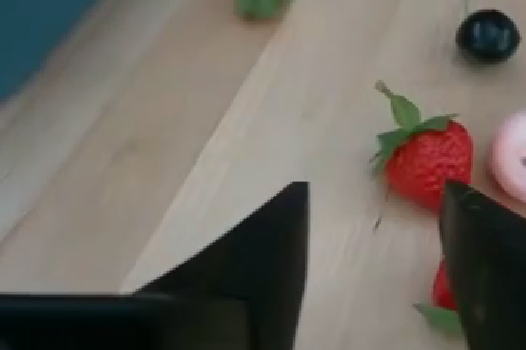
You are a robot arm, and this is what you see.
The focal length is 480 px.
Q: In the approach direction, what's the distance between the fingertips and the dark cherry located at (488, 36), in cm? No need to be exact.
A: Close to 10 centimeters.
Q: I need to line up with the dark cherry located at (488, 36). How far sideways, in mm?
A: Close to 54 millimeters to the right.
